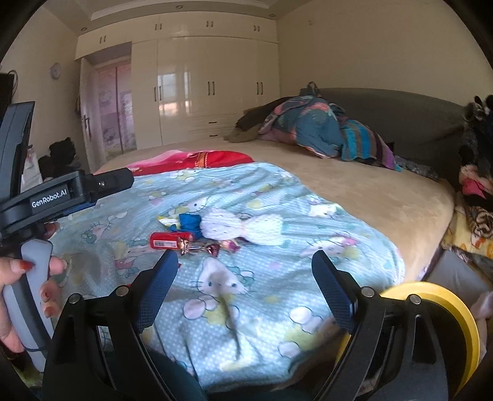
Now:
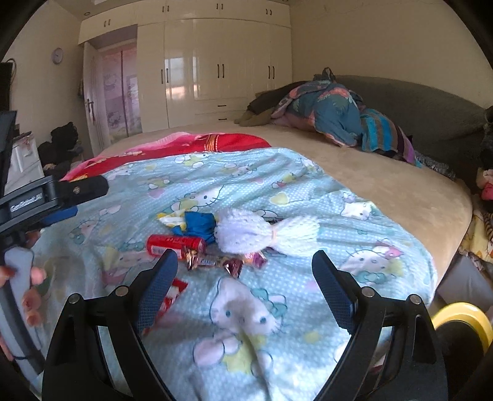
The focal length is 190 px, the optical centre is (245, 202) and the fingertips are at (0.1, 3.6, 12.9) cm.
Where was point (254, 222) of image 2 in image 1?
[227, 217]
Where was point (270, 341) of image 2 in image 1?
[238, 298]
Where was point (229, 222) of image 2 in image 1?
[210, 217]
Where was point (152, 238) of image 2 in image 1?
[154, 235]
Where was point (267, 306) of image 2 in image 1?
[239, 278]
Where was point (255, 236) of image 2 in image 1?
[228, 227]
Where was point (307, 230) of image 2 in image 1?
[271, 225]
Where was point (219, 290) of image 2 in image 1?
[203, 267]
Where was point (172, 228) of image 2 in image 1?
[169, 227]
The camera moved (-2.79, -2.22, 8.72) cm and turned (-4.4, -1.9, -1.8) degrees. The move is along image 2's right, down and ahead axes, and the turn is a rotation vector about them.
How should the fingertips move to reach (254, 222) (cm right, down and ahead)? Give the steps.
In image 1: (227, 217)
Lens distortion: small
Corrected for the turn = (227, 217) rotated by (4.4, 1.9, 1.8) degrees = (233, 202)
Shift in x = 233 - 254 = -21 px
Pixels from centre = 233 - 245 = -12 px
Depth = (focal length * move right - pixels from centre * move ahead) / shift = (190 * (-2.79) - (-12) * 8.72) / (-21) = (-530.1 - (-104.64)) / (-21) = -425.46 / (-21) = 20.3 cm
Right of the camera = (x - centre x) * depth / focal length = (254 - 245) * 20.3 / 190 = 1.0 cm
Down from the camera = (y - centre y) * depth / focal length = (222 - 202) * 20.3 / 190 = 2.1 cm
Offset = (right, down, depth) - fingertips = (1.0, 2.1, 20.3) - (0.1, 3.6, 12.9) = (0.9, -1.5, 7.4) cm
Between the fingers? no
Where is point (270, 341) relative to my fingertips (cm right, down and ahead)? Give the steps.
In image 1: (238, 298)
Lens distortion: too large to triangulate
Depth by eye ≈ 13.5 cm
Right of the camera ≈ 2.3 cm
Down from the camera ≈ 12.4 cm
Offset = (right, down, depth) - fingertips = (2.3, 12.4, 13.5) - (0.1, 3.6, 12.9) = (2.2, 8.8, 0.6) cm
Between the fingers? no
